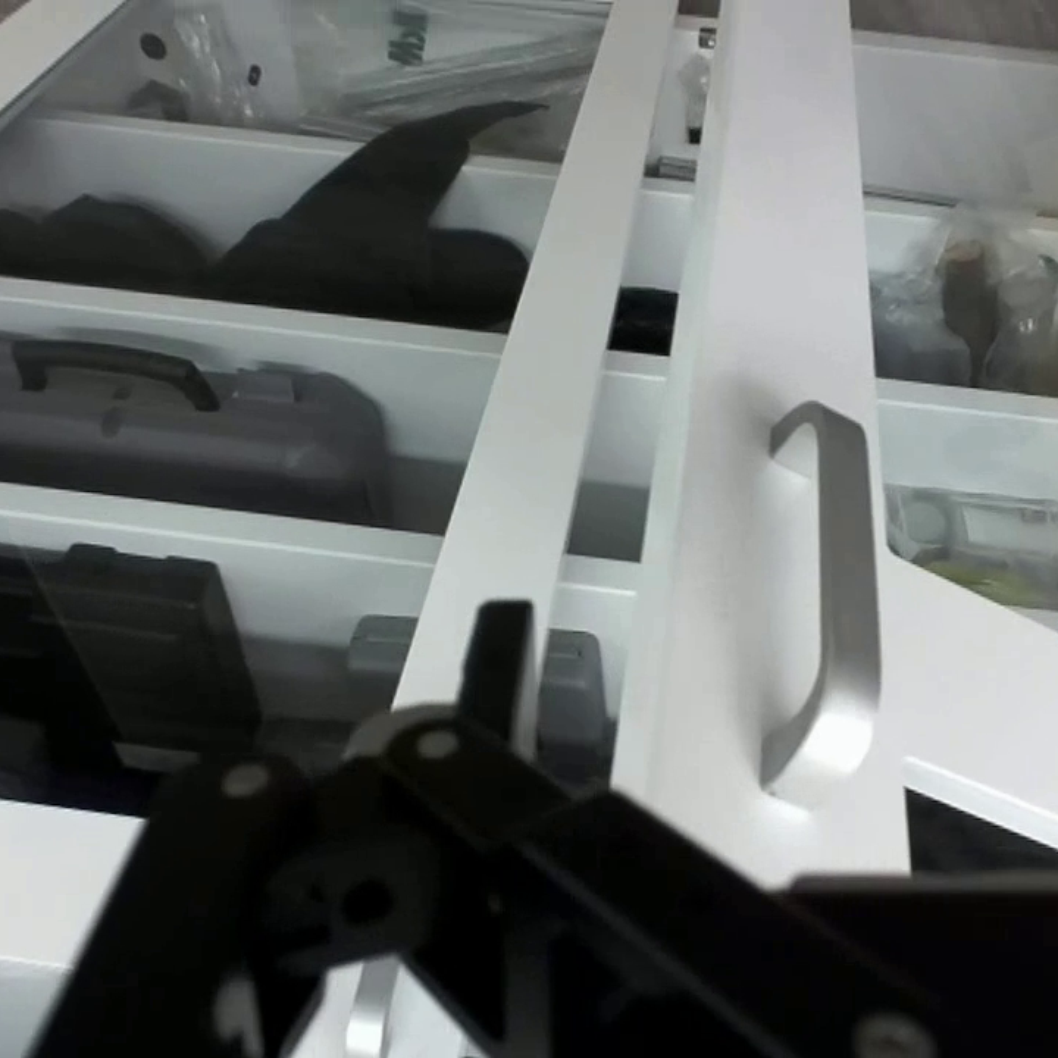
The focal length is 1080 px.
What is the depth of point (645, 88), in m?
0.96
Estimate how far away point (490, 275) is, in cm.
95.9
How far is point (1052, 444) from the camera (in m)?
0.80
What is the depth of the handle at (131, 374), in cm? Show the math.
Real size ≈ 14.0 cm
Opposite edges: (14, 361), (208, 384)
Apparent size = √((208 − 14)² + (384 − 361)²) = 195 px
Distance = focal length × real size / apparent size = 1080 × 14.0 / 195 = 77.5 cm
